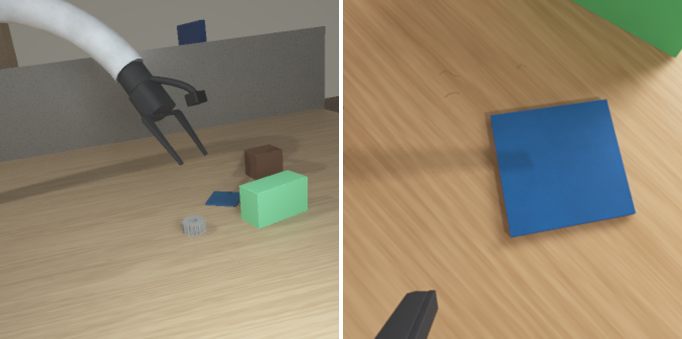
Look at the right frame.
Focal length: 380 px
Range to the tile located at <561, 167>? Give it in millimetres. 183 millimetres.
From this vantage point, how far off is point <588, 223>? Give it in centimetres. 17.9 centimetres.
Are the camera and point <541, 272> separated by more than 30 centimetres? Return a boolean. False
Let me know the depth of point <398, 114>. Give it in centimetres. 19.3 centimetres.
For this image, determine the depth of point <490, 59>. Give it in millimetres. 202 millimetres.
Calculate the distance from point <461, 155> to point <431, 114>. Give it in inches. 1.0 inches.
